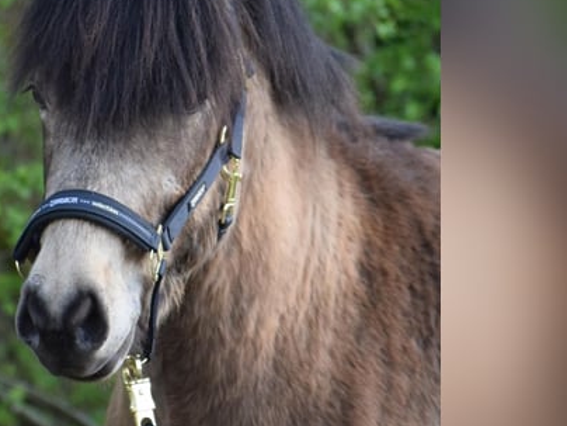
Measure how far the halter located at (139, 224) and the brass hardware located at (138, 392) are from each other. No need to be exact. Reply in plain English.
Somewhere around 0.2 metres.
